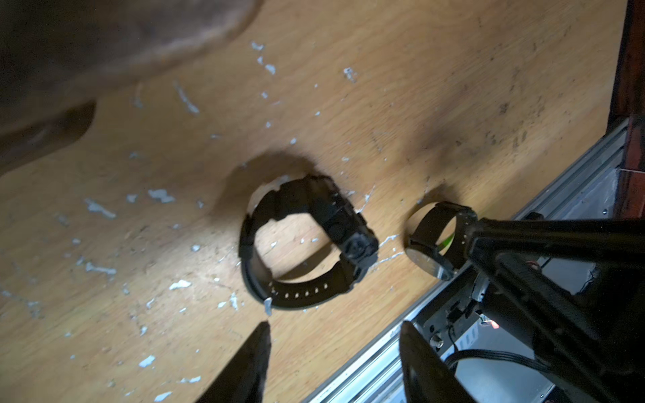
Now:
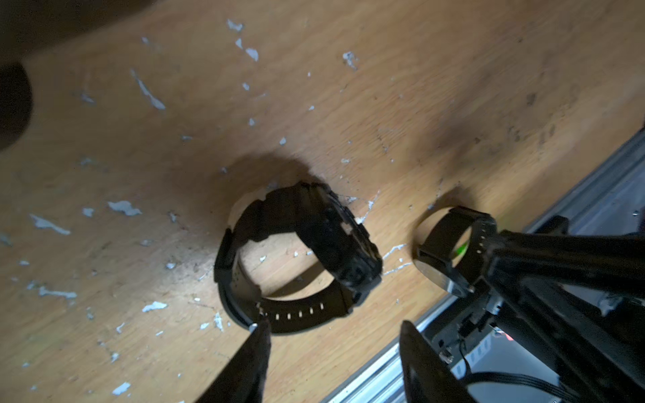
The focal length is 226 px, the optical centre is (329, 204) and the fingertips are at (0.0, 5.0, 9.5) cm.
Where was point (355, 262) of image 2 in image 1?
[356, 237]
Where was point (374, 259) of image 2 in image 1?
[372, 237]
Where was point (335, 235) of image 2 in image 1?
[340, 215]
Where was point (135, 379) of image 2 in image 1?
[159, 353]
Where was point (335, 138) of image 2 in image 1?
[337, 139]
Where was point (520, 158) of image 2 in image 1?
[496, 159]
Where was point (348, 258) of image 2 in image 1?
[351, 234]
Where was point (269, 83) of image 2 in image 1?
[283, 93]
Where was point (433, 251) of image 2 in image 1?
[422, 239]
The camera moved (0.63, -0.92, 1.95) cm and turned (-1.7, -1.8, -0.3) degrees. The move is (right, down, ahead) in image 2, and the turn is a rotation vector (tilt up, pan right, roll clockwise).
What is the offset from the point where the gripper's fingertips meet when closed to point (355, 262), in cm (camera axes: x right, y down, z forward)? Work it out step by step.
Match in image 1: (356, 237)
Lens distortion: small
Without the rotation = (356, 237) rotated by (1.7, 1.8, 0.3) degrees = (363, 230)
Disparity in y = 230 - 262 = -32 px
Pixels from centre = 230 - 204 = 26 px
Depth = (focal length · move down - pixels from centre · move ahead) / disparity = (226 · (-0.92) - 26 · 1.95) / (-32) = (-207.92 - 50.7) / (-32) = -258.62 / (-32) = 8.1 cm
Right of the camera = (x - centre x) · depth / focal length = (355 - 329) · 8.1 / 226 = 0.9 cm
Down from the camera = (y - centre y) · depth / focal length = (262 - 204) · 8.1 / 226 = 2.1 cm
Offset = (right, down, depth) - fingertips = (0.9, 2.1, 8.1) - (0.0, 5.0, 9.5) = (0.9, -2.9, -1.4) cm
Between the fingers? no
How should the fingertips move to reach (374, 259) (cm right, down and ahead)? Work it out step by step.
Match in image 1: (372, 237)
Lens distortion: small
Without the rotation = (372, 237) rotated by (1.7, 1.8, 0.3) degrees = (379, 231)
Disparity in y = 231 - 259 = -28 px
Pixels from centre = 231 - 204 = 27 px
Depth = (focal length · move down - pixels from centre · move ahead) / disparity = (226 · (-0.92) - 27 · 1.95) / (-28) = (-207.92 - 52.65) / (-28) = -260.57 / (-28) = 9.3 cm
Right of the camera ≈ 1.8 cm
Down from the camera ≈ 2.1 cm
Offset = (right, down, depth) - fingertips = (1.8, 2.1, 9.3) - (0.0, 5.0, 9.5) = (1.8, -2.9, -0.2) cm
Between the fingers? no
